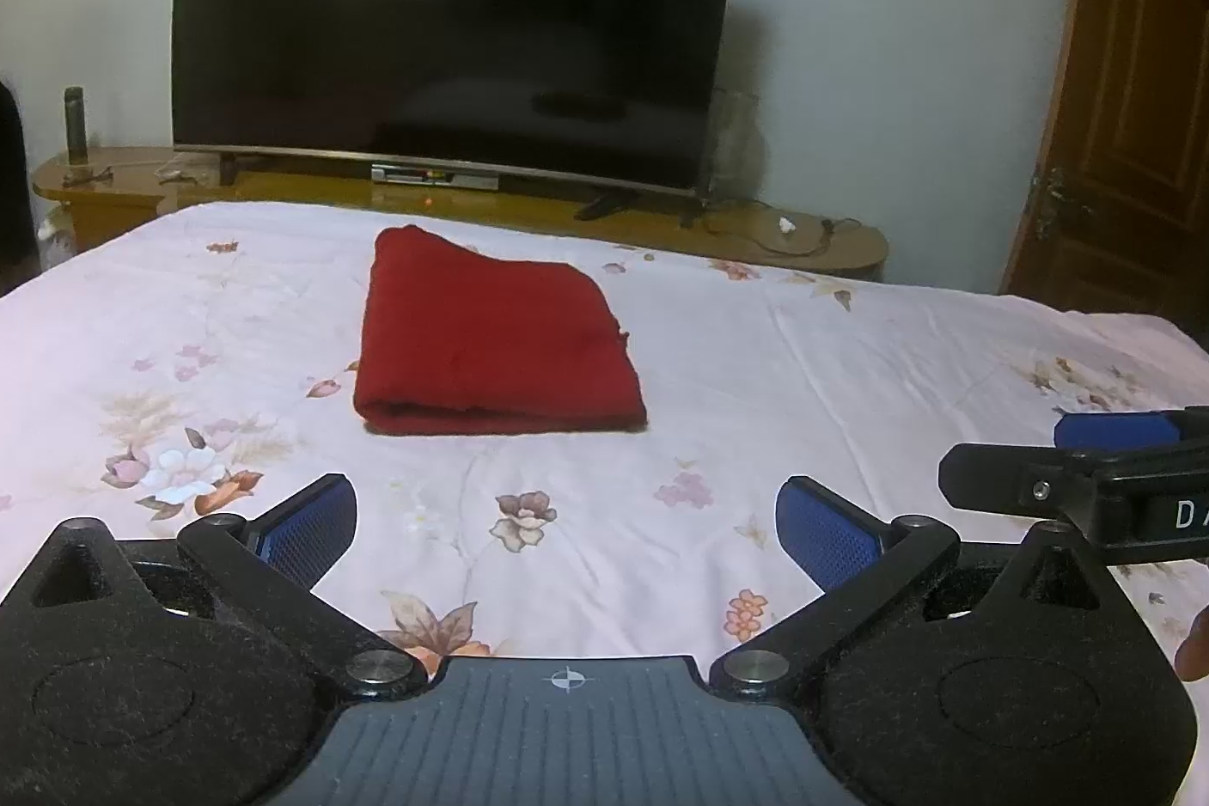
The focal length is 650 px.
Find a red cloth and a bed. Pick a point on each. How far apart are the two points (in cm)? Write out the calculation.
Red cloth: at (496, 348), depth ≈ 47.3 cm
Bed: at (870, 335), depth ≈ 65.6 cm
Difference in the image plane ≈ 38.4 cm
Depth difference = 65.6 − 47.3 = 18.3 cm
Distance = √(difference in the image plane² + depth difference²) = √(38.4² + 18.3²) = 42.5 cm
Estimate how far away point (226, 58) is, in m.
1.15
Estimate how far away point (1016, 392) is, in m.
0.61
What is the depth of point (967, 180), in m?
1.42
